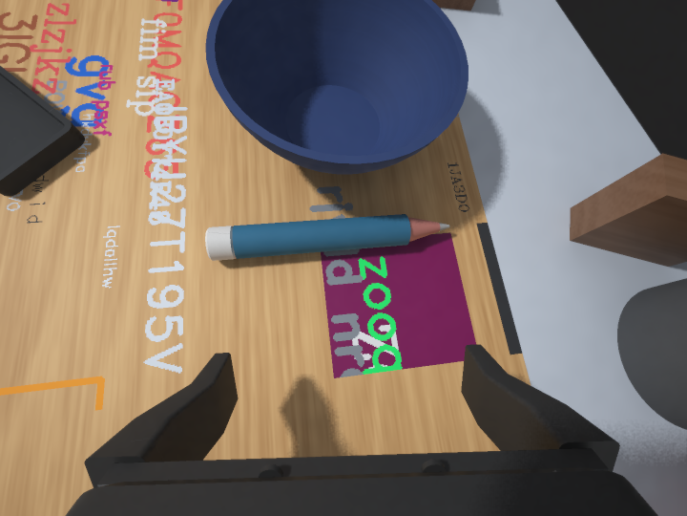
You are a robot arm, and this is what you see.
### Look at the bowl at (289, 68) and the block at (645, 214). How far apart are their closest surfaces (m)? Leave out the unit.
0.090

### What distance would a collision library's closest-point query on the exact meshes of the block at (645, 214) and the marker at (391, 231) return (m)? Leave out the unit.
0.075

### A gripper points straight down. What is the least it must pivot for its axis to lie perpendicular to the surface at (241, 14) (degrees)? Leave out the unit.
71

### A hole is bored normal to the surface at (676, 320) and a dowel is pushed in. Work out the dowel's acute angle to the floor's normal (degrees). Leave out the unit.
89

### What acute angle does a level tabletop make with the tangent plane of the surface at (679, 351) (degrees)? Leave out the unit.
88

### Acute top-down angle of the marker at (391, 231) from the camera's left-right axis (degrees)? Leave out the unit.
7

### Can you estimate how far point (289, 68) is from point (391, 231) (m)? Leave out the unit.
0.110

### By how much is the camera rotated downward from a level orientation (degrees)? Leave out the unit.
71

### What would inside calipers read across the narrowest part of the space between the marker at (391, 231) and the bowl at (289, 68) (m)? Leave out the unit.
0.021

